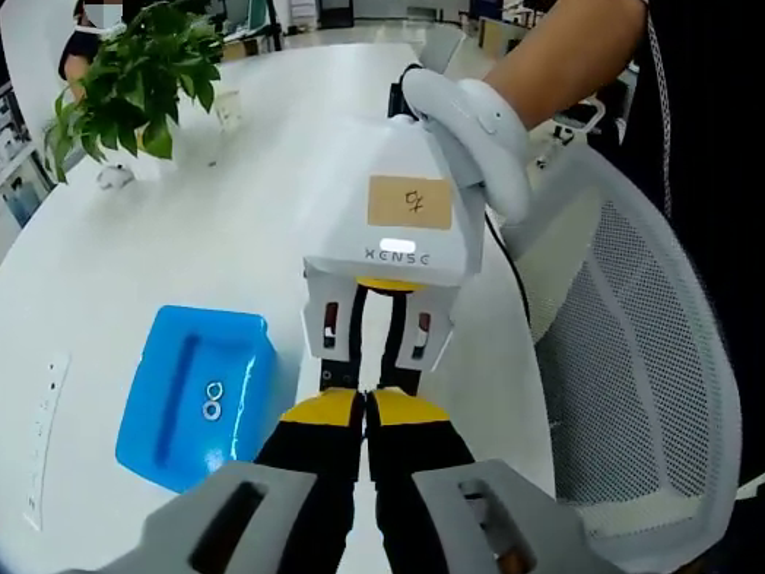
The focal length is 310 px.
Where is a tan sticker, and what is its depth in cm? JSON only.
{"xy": [412, 202], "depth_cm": 9.1}
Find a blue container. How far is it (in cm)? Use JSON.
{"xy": [196, 416], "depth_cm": 23.0}
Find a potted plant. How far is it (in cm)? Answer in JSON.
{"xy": [167, 53], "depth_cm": 35.3}
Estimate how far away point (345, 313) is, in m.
0.16
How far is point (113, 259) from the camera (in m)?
0.38
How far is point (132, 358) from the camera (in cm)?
26.8
